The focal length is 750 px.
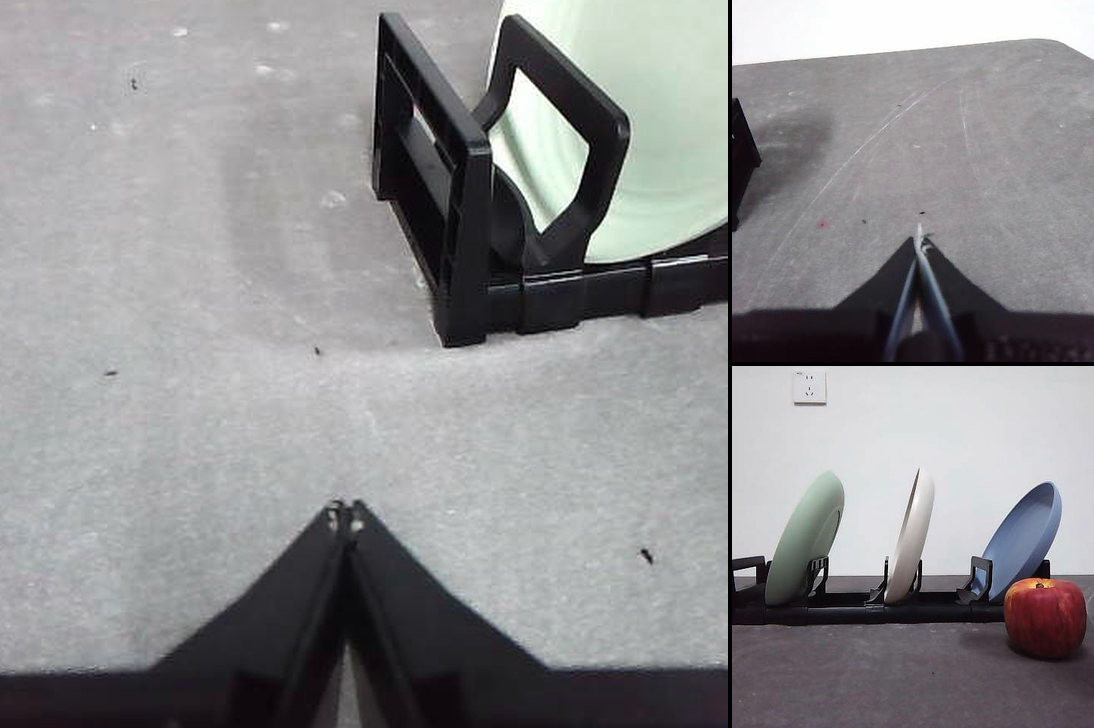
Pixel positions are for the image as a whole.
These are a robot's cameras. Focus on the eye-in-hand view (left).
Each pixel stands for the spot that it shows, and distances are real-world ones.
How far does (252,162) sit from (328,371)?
15.4 cm

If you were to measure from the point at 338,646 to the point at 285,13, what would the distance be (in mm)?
502

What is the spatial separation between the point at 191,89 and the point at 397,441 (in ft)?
0.93

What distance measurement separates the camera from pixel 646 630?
0.20 metres

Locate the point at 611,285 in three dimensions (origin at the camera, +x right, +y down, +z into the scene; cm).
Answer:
(9.3, -3.0, 28.8)

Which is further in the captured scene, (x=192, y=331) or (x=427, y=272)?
(x=427, y=272)

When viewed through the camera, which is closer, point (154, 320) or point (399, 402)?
point (399, 402)

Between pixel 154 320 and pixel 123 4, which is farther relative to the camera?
pixel 123 4

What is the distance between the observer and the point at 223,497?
0.23 meters

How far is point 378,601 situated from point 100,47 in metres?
0.48

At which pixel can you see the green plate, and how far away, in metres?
[697,94], 0.272 metres

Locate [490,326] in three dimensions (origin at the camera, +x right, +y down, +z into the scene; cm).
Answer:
(4.8, -1.4, 28.4)

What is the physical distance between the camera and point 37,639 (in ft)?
0.63

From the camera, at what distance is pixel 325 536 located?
0.11 m

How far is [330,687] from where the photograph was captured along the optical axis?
108 millimetres

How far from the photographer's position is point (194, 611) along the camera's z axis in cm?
19.9

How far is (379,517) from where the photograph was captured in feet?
0.73

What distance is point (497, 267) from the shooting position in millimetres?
282
